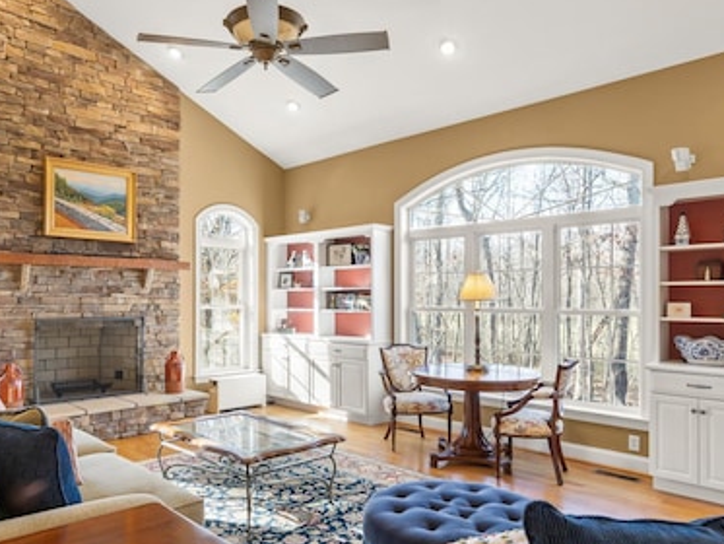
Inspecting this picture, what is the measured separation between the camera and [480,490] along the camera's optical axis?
2752mm

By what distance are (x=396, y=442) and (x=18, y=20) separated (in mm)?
5398

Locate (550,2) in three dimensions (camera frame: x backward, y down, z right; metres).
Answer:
(-4.36, -1.91, 1.32)

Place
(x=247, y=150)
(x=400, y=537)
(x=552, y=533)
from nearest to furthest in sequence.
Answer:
(x=552, y=533)
(x=400, y=537)
(x=247, y=150)

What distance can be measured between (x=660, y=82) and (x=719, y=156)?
2.47 feet

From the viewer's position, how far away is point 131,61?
623cm

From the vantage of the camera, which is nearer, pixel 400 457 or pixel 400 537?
pixel 400 537

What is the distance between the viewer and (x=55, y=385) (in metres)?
5.56

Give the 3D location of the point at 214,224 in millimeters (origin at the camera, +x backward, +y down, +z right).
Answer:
(-7141, -590, -1874)

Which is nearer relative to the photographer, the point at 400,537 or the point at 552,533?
the point at 552,533

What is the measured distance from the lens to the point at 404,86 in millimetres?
5615

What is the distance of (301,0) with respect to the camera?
4.79 m

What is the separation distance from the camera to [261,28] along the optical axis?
303 centimetres

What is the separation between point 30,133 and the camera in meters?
5.42

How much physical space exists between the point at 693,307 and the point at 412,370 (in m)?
2.35

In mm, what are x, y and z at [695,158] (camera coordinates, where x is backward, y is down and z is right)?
(-4550, -829, 2460)

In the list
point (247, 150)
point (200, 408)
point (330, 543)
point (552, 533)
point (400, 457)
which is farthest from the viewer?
point (247, 150)

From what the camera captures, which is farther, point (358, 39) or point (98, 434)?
point (98, 434)

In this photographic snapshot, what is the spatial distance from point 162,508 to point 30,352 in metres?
4.19

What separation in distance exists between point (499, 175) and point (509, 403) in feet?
7.31

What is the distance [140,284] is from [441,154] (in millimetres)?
3540

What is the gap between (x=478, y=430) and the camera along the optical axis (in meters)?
4.89

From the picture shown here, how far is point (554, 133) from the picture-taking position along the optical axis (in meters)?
5.33
